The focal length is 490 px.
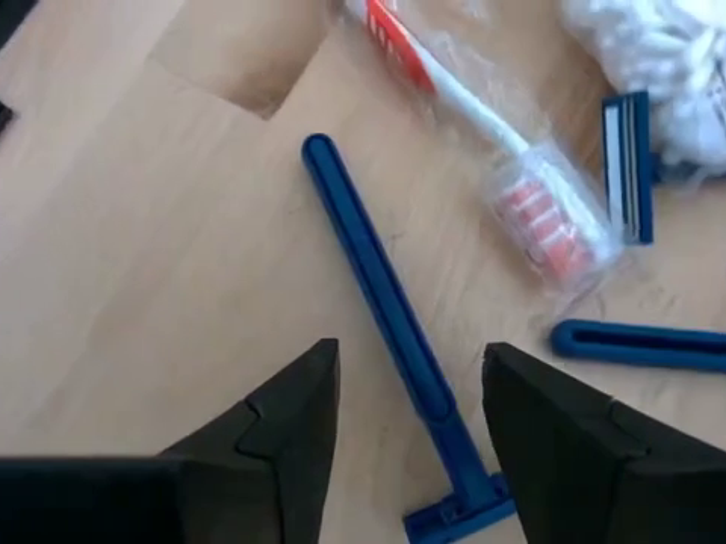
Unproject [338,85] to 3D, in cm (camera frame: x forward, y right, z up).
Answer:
(15.5, -0.8, 5.9)

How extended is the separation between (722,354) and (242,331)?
0.133 metres

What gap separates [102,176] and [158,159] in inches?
0.72

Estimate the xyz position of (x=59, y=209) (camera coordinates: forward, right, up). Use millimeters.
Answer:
(150, -94, 19)

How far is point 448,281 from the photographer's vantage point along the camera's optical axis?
141 mm

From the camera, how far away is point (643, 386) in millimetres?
134

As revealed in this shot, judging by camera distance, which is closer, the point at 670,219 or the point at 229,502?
the point at 229,502

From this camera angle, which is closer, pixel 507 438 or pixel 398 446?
pixel 507 438

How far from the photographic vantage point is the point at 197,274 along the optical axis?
14.5 cm

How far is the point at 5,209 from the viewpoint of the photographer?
5.95 inches

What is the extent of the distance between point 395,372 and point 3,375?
0.114 metres

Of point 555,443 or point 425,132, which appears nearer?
point 555,443

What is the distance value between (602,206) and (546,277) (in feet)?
0.086

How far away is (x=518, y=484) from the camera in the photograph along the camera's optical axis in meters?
0.086

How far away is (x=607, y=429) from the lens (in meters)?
0.064

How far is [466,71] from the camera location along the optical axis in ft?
0.504

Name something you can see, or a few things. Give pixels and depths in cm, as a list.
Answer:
- red-bristled toothbrush [480,121]: 15.0 cm

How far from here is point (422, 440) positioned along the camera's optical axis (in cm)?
13.4
